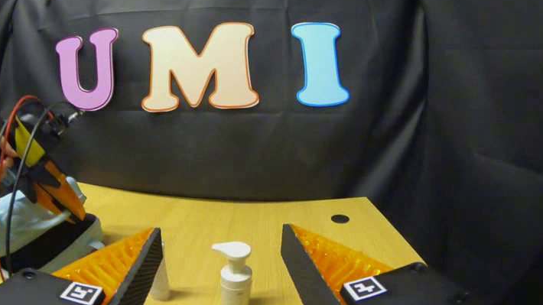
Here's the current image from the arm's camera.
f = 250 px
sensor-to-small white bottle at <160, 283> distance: 0.35 meters
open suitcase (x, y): not found
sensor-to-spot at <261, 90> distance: 0.76 meters
